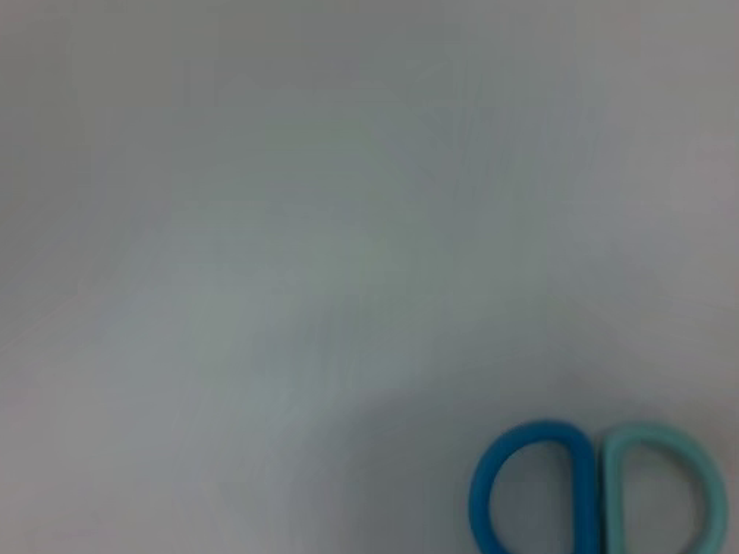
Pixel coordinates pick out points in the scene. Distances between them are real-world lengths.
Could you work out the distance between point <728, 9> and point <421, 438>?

Straight line: 4.6 inches.

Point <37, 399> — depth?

It's about 7.5 inches away.

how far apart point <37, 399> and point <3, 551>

Roughly 1.3 inches.

